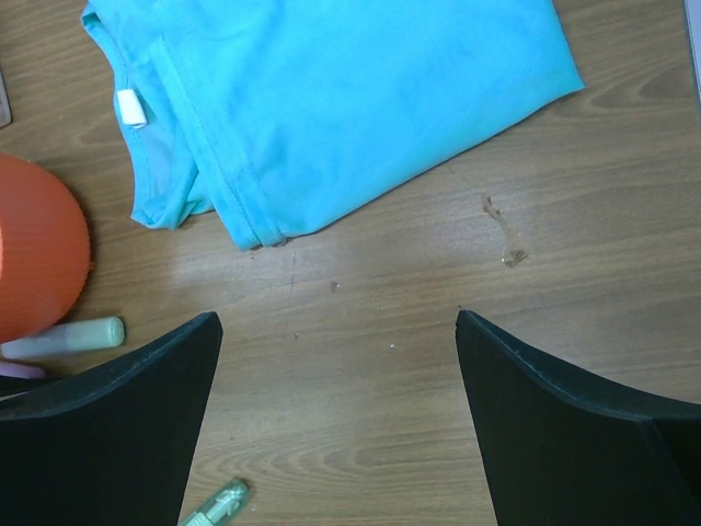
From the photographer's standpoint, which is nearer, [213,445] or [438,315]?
[438,315]

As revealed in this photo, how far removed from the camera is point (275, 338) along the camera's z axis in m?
0.323

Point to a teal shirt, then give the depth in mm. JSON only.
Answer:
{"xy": [351, 99], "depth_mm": 287}

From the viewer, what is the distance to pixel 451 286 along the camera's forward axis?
29.4 centimetres

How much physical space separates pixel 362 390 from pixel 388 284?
0.079 m

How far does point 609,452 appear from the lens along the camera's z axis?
0.200 feet

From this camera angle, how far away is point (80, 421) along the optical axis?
0.240ft

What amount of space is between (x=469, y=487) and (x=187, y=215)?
0.283m

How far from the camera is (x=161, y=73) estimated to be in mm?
308

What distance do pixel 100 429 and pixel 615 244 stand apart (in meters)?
0.291

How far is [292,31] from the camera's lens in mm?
293

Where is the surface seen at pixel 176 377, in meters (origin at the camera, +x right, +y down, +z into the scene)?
(-0.046, 0.029, 0.112)

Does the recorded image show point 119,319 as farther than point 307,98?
Yes

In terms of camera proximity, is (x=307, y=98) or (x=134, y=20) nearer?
(x=307, y=98)

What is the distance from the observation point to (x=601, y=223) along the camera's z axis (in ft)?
0.895

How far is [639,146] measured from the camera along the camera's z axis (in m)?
0.267

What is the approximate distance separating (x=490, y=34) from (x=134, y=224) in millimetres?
296

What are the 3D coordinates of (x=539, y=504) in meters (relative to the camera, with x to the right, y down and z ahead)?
(0.037, 0.047, 0.084)
